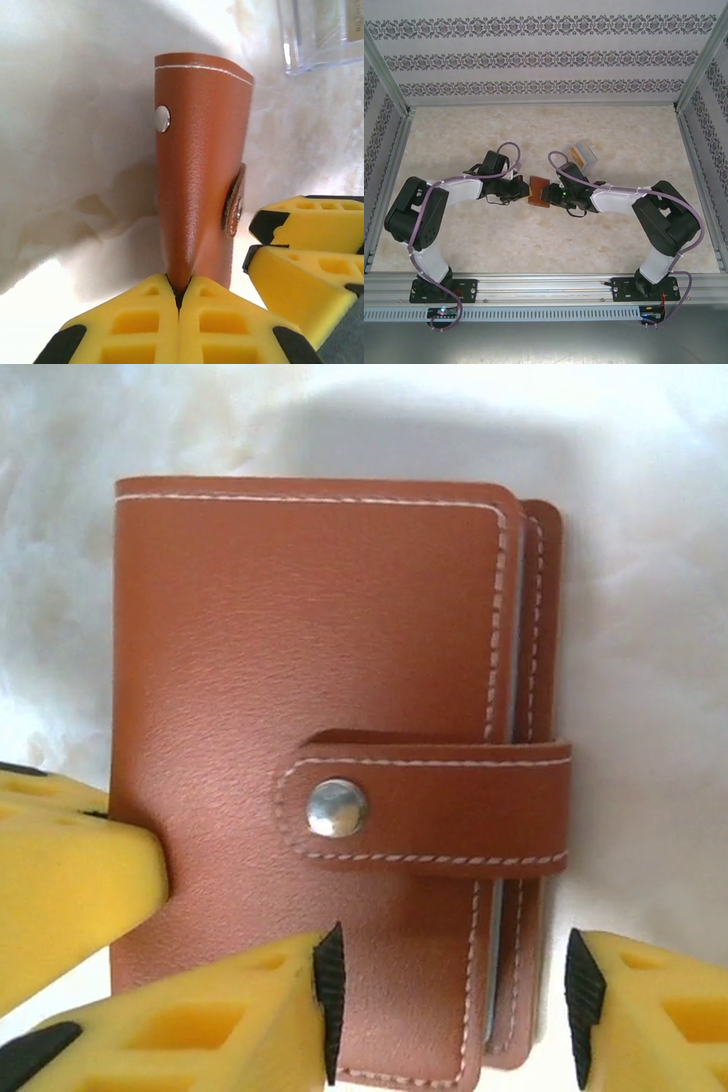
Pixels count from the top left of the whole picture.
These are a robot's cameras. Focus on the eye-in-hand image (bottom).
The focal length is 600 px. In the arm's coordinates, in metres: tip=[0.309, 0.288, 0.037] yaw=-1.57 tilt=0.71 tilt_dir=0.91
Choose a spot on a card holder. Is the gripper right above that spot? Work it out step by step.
Card holder: pixel (314, 623)
Spot straight below the gripper: (482, 943)
Offset right in the picture ~ -0.023 m
Offset up in the picture ~ 0.054 m
Picture right, in the arm's axes = (cos(yaw), sin(yaw)) = (cos(-1.57), sin(-1.57)) = (0.001, -1.000)
Picture up, in the arm's axes = (-sin(yaw), cos(yaw)) = (1.000, 0.001)
Move = offset right * picture right + offset up * picture up = -0.023 * (0.001, -1.000) + 0.054 * (1.000, 0.001) = (0.054, 0.023) m
Target = tip + move = (0.309, 0.288) + (0.054, 0.023) = (0.363, 0.311) m
Distance to move = sqrt(0.054**2 + 0.023**2) = 0.059 m
Lined up (within 0.02 m)? 0.059 >= 0.02, so no
